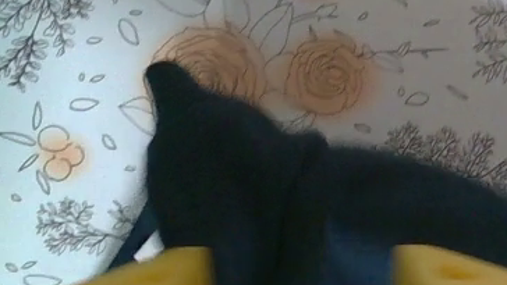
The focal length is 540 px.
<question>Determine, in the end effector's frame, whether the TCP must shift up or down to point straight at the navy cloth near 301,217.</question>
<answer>The gripper should go down.</answer>
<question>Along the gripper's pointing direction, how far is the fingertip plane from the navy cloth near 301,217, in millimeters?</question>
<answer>Estimated 68 millimetres.</answer>
